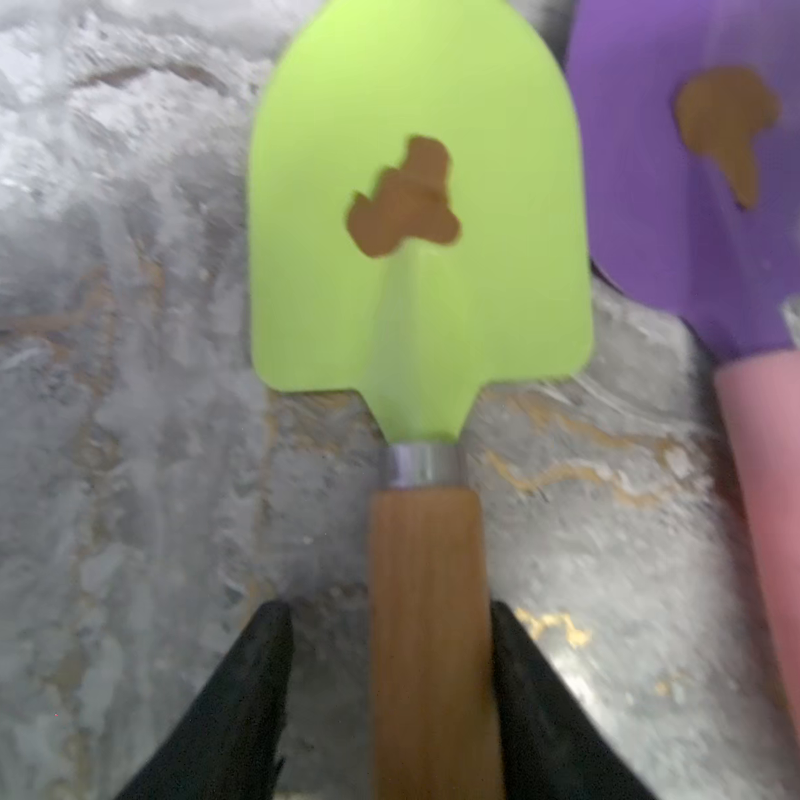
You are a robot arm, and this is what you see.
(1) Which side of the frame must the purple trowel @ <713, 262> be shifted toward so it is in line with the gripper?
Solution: Left
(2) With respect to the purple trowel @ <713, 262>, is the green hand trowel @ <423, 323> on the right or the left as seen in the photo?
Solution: Left
